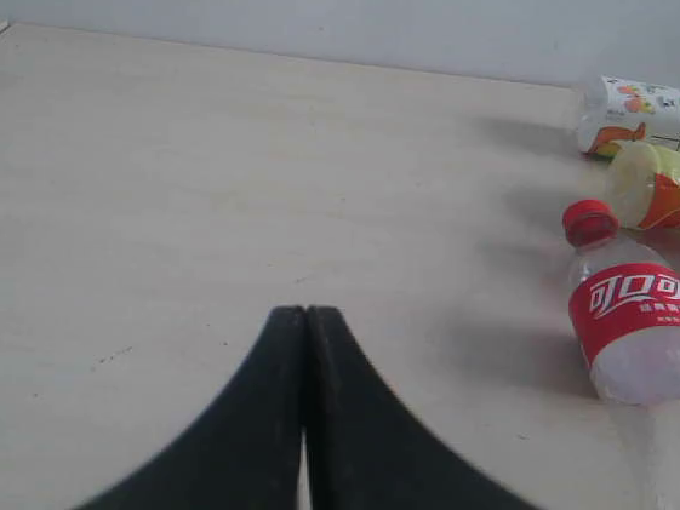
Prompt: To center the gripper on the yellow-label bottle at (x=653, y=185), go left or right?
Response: right

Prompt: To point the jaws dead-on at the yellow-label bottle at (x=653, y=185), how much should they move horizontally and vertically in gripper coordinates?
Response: 24.0 centimetres right and 7.0 centimetres down

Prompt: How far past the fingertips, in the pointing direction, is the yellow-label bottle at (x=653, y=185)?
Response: approx. 29.1 centimetres

